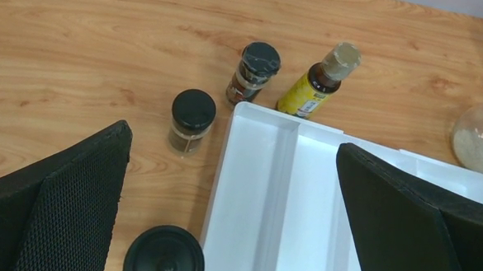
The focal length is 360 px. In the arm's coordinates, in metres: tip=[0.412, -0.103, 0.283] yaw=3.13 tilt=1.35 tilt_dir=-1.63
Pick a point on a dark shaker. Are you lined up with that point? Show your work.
Dark shaker: pixel (255, 70)
Where the gripper would land, going straight down: (181, 228)
Error right in the picture ≈ 0.052 m
Error up in the picture ≈ 0.140 m
Picture right, in the arm's axes = (cos(yaw), sin(yaw)) = (cos(3.13), sin(3.13)) = (-1.000, 0.012)
Picture up, in the arm's axes = (-sin(yaw), cos(yaw)) = (-0.012, -1.000)
Move = error right × picture right + error up × picture up = 0.052 × (-1.000, 0.012) + 0.140 × (-0.012, -1.000) = (-0.054, -0.139) m
Target = tip + move = (0.412, -0.103) + (-0.054, -0.139) = (0.358, -0.242) m
Length of the move = √((-0.054)² + (-0.139)²) = 0.149 m
Lined up (within 0.02 m)? 0.149 ≥ 0.02, so no
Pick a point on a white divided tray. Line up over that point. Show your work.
White divided tray: pixel (276, 173)
Where the gripper would land, going straight down: (181, 228)
Error right in the picture ≈ 0.106 m
Error up in the picture ≈ 0.067 m
Picture right, in the arm's axes = (cos(yaw), sin(yaw)) = (cos(3.13), sin(3.13)) = (-1.000, 0.012)
Picture up, in the arm's axes = (-sin(yaw), cos(yaw)) = (-0.012, -1.000)
Move = error right × picture right + error up × picture up = 0.106 × (-1.000, 0.012) + 0.067 × (-0.012, -1.000) = (-0.107, -0.066) m
Target = tip + move = (0.412, -0.103) + (-0.107, -0.066) = (0.305, -0.169) m
Length of the move = √((-0.107)² + (-0.066)²) = 0.126 m
Lined up before the move (within 0.02 m)? 0.126 ≥ 0.02, so no
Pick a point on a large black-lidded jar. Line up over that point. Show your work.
Large black-lidded jar: pixel (162, 263)
Where the gripper would land, going straight down: (181, 228)
Error right in the picture ≈ -0.021 m
Error up in the picture ≈ -0.040 m
Picture right, in the arm's axes = (cos(yaw), sin(yaw)) = (cos(3.13), sin(3.13)) = (-1.000, 0.012)
Picture up, in the arm's axes = (-sin(yaw), cos(yaw)) = (-0.012, -1.000)
Move = error right × picture right + error up × picture up = -0.021 × (-1.000, 0.012) + (-0.040) × (-0.012, -1.000) = (0.021, 0.040) m
Target = tip + move = (0.412, -0.103) + (0.021, 0.040) = (0.433, -0.063) m
Length of the move = √(0.021² + 0.040²) = 0.045 m
Lined up before the move (within 0.02 m)? 0.045 ≥ 0.02, so no
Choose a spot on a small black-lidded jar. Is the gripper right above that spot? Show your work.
Small black-lidded jar: pixel (193, 119)
Where the gripper would land, going straight down: (181, 228)
Error right in the picture ≈ -0.005 m (as if seen from straight overhead; perspective puts the point's pixel right of the landing spot)
Error up in the picture ≈ 0.080 m
Picture right, in the arm's axes = (cos(yaw), sin(yaw)) = (cos(3.13), sin(3.13)) = (-1.000, 0.012)
Picture up, in the arm's axes = (-sin(yaw), cos(yaw)) = (-0.012, -1.000)
Move = error right × picture right + error up × picture up = -0.005 × (-1.000, 0.012) + 0.080 × (-0.012, -1.000) = (0.004, -0.080) m
Target = tip + move = (0.412, -0.103) + (0.004, -0.080) = (0.416, -0.183) m
Length of the move = √(0.004² + (-0.080)²) = 0.080 m
Lined up (within 0.02 m)? 0.080 ≥ 0.02, so no
